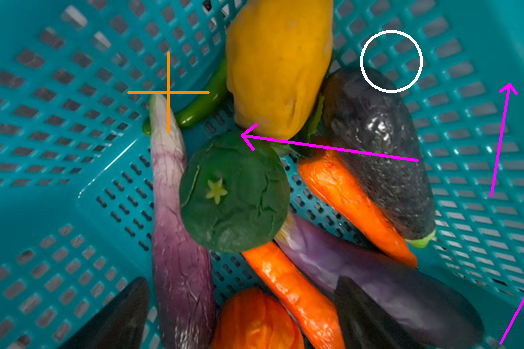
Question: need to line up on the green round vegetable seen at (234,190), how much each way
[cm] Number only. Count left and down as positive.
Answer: +0.2, -2.8

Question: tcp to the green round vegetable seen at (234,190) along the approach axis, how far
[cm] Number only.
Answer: 3.0

